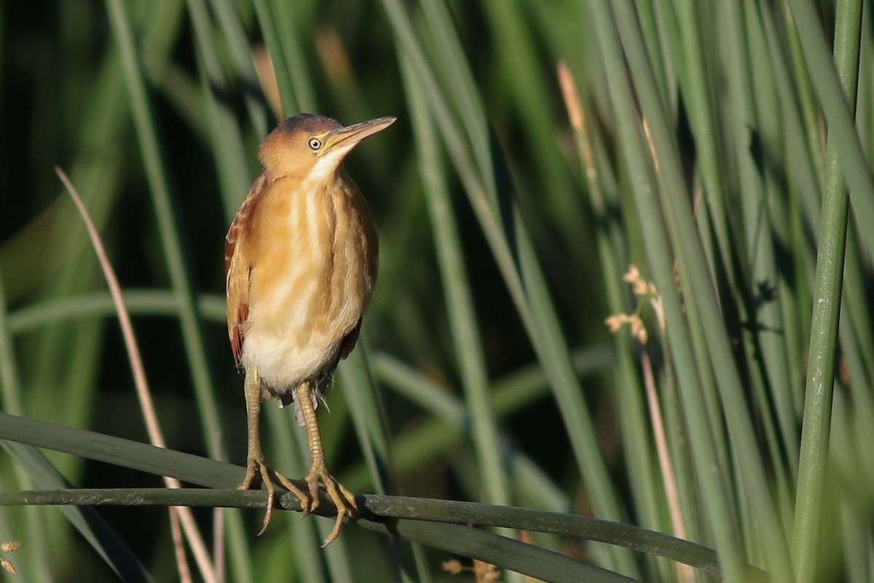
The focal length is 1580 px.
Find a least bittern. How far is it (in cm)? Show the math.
Pixel: (298, 285)
Endpoints: (263, 530), (309, 114)
Apparent size = sqrt((309 - 263)**2 + (530 - 114)**2) = 419 px
Real size ~ 24.0 cm
Distance from the camera = focal length * real size / apparent size = 1580 * 24.0 / 419 = 90.5 cm
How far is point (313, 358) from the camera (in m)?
0.916
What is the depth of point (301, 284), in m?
0.903
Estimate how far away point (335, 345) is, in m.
0.909
